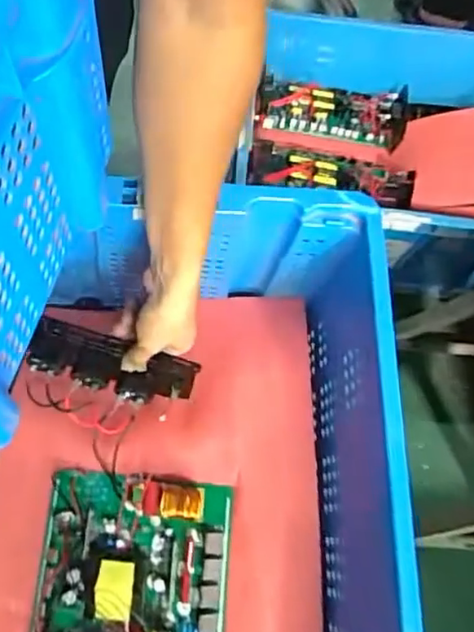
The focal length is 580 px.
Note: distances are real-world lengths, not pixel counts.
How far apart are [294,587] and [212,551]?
0.08 meters

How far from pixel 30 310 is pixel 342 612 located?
380 millimetres

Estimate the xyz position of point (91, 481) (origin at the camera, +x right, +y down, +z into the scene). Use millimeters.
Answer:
(-156, 174, 613)

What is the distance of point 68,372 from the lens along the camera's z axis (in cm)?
59.8

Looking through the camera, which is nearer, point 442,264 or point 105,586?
point 105,586

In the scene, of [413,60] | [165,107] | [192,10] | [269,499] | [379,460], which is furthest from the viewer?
[413,60]

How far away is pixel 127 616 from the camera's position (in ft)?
1.78

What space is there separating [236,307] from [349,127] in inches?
25.31

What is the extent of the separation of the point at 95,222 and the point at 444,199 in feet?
2.62

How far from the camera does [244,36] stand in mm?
352

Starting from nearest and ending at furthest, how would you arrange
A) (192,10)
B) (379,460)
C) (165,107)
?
(192,10)
(165,107)
(379,460)

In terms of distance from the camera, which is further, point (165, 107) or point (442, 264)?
point (442, 264)

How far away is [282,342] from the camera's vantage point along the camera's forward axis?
667 mm

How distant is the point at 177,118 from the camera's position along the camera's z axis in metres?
0.40

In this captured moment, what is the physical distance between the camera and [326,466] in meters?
0.61

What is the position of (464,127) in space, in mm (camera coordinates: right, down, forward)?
(432, -366, 1159)

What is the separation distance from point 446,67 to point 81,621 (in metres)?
1.25

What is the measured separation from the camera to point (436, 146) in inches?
45.46

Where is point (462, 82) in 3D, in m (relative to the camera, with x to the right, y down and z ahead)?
(0.461, -0.488, 1.243)

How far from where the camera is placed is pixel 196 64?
36.3 cm

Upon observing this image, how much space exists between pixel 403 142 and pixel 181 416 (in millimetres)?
795

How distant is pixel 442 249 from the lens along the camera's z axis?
1.19 metres
